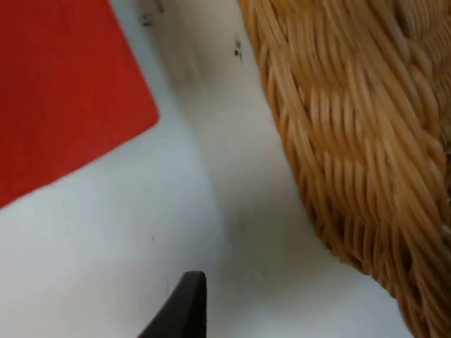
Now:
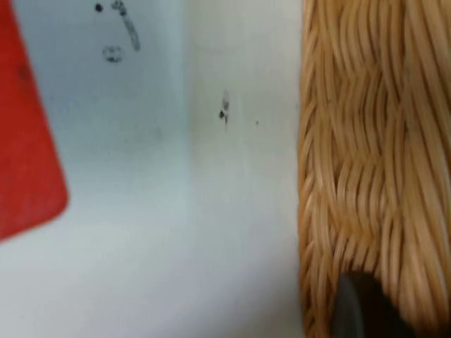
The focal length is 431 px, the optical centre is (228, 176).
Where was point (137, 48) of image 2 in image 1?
[161, 11]
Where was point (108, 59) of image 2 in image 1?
[143, 24]
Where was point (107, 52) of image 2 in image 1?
[142, 19]
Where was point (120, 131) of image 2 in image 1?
[162, 80]
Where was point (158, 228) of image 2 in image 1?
[203, 151]
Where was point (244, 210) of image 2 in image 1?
[269, 130]
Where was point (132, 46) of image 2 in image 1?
[158, 9]
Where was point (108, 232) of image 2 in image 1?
[168, 158]
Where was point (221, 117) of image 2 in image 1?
[236, 54]
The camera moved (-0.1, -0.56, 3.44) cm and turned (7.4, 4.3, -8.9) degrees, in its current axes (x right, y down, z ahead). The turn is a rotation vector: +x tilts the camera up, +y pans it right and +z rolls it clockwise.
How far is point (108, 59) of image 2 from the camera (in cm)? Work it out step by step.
Same point in image 1: (143, 24)
Lens distortion: small
Corrected for the turn = (143, 24) rotated by (-7.4, -4.3, 8.9) degrees = (133, 69)
Shift in x = 133 - 108 = 25 px
Pixels from centre = 133 - 228 = -95 px
Depth = (focal length * move right - pixels from centre * move ahead) / shift = (431 * (-0.1) - (-95) * 3.44) / 25 = (-43.1 - (-326.8)) / 25 = 283.7 / 25 = 11.3 cm
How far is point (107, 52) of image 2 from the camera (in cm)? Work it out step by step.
Same point in image 1: (142, 19)
Lens distortion: small
Corrected for the turn = (142, 19) rotated by (-7.4, -4.3, 8.9) degrees = (133, 64)
Shift in x = 133 - 107 = 26 px
Pixels from centre = 133 - 228 = -95 px
Depth = (focal length * move right - pixels from centre * move ahead) / shift = (431 * (-0.1) - (-95) * 3.44) / 26 = (-43.1 - (-326.8)) / 26 = 283.7 / 26 = 10.9 cm
